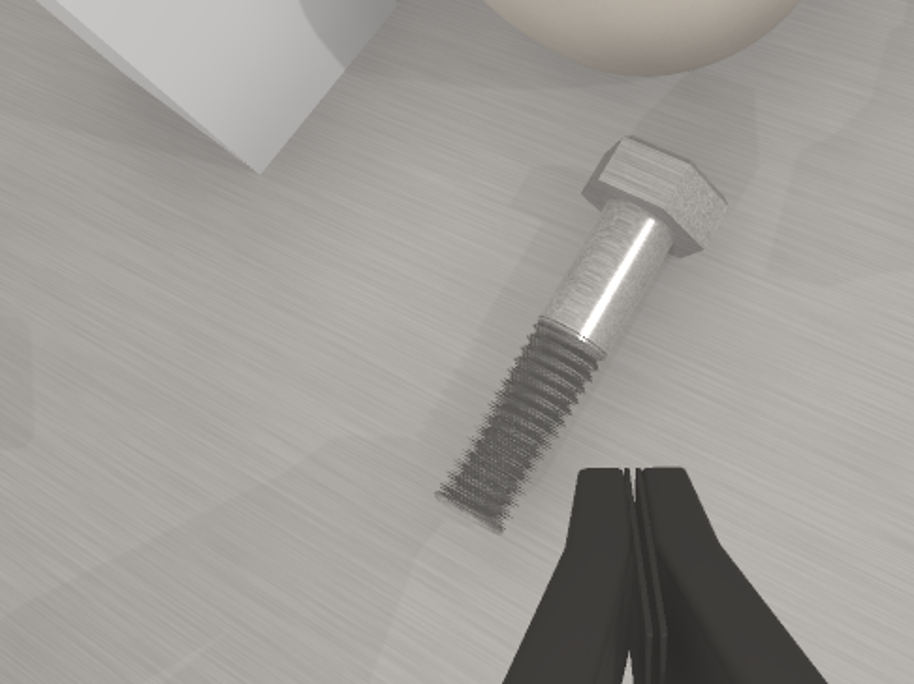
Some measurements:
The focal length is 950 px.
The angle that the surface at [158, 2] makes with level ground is 90 deg.
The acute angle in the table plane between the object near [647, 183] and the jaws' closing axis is 58 deg.
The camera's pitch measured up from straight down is 26 deg.
